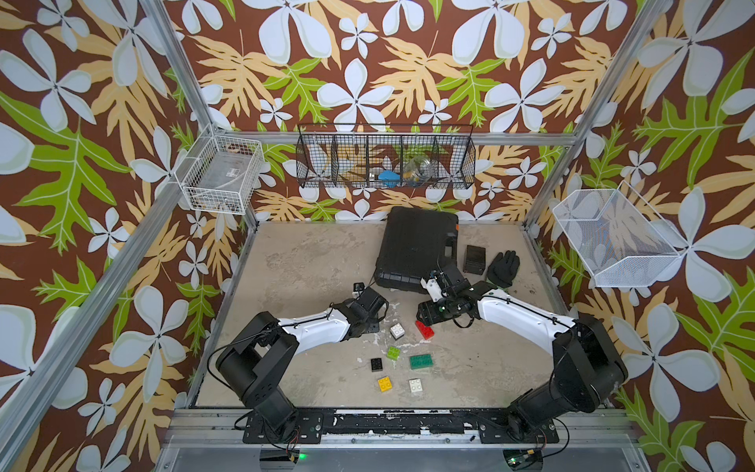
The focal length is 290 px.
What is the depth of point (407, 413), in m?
0.783
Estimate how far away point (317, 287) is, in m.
1.034
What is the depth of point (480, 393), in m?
0.818
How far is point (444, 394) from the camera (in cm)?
81.3
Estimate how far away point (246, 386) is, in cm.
44.8
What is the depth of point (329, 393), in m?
0.812
